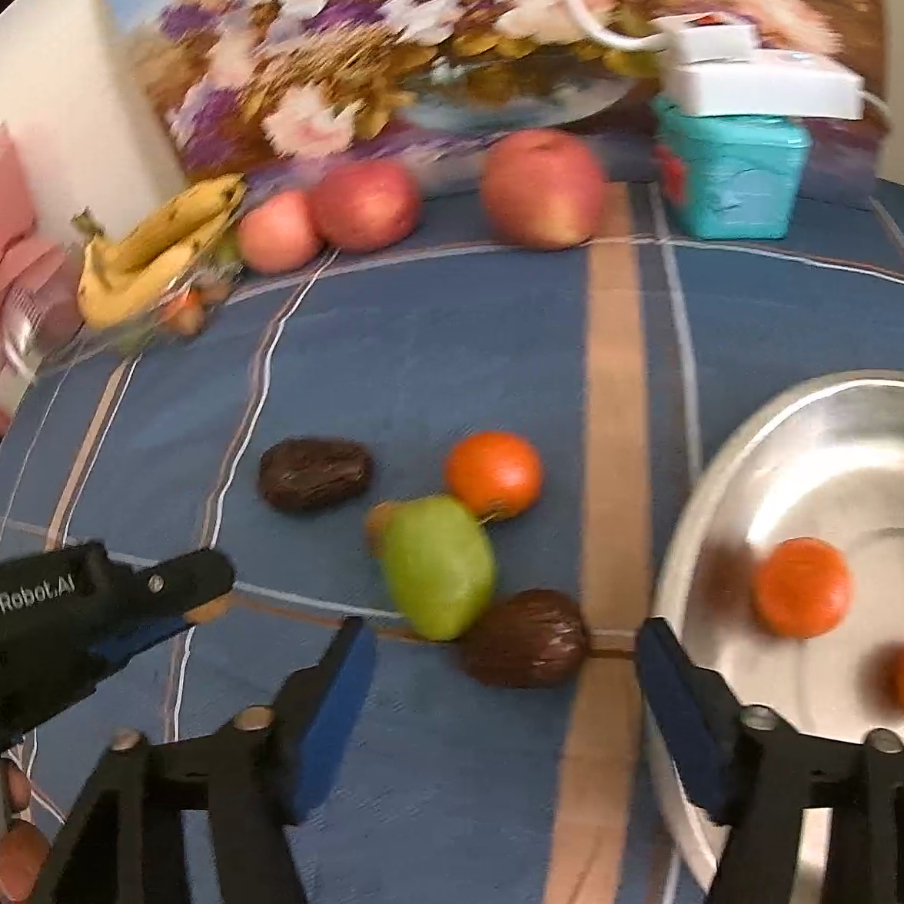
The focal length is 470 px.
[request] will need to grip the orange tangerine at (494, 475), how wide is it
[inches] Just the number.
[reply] 1.4
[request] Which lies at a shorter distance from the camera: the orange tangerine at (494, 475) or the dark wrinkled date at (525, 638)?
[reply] dark wrinkled date
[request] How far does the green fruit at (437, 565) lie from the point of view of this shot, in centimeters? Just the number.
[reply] 15.1
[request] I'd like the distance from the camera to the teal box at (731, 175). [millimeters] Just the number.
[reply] 190
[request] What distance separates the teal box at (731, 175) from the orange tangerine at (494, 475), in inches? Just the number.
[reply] 8.4
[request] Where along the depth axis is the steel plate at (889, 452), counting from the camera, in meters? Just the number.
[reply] 0.156
